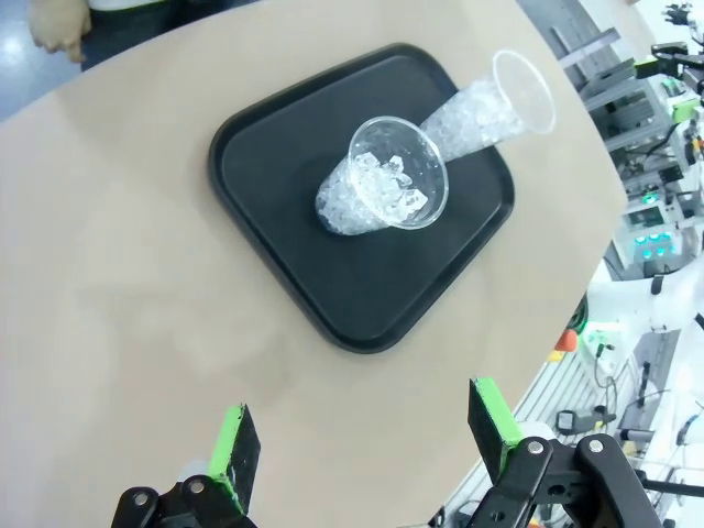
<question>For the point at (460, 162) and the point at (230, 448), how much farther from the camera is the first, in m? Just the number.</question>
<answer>0.368</answer>
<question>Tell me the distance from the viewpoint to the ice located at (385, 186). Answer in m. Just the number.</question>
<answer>0.316</answer>
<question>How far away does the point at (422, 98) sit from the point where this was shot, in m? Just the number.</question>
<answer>0.455</answer>
